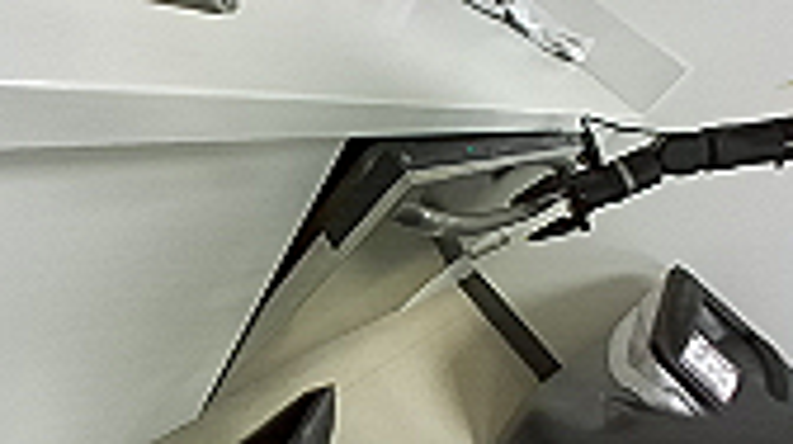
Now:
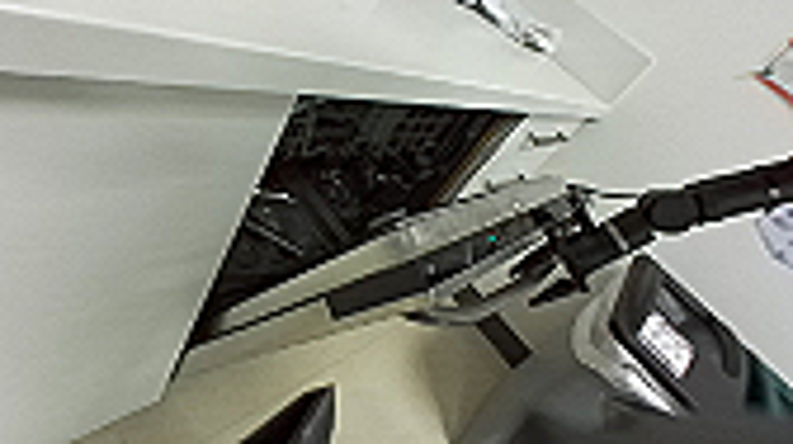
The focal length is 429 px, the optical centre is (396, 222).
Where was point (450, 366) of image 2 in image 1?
[478, 378]
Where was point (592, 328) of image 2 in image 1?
[630, 346]
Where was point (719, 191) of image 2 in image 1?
moved
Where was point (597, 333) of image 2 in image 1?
[635, 352]
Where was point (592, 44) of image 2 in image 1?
[624, 54]
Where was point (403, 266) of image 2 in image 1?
moved
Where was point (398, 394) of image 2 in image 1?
[426, 405]
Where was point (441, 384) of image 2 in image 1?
[469, 397]
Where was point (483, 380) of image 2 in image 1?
[512, 393]
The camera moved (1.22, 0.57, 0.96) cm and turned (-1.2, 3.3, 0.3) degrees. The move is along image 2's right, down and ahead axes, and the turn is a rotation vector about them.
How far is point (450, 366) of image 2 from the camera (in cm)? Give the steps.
In image 1: (478, 378)
Lens distortion: small
With the camera's turn undone = (478, 378) rotated by (1.2, -3.3, -0.3) degrees = (453, 366)
Disparity in x = 453 − 450 = 3 px, too small to triangulate
Depth ≈ 151.2 cm
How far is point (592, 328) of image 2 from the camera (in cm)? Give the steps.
In image 1: (630, 346)
Lens distortion: small
With the camera's turn undone = (630, 346) rotated by (1.2, -3.3, -0.3) degrees = (598, 332)
Disparity in x = 598 − 592 = 6 px, too small to triangulate
Depth ≈ 90.7 cm
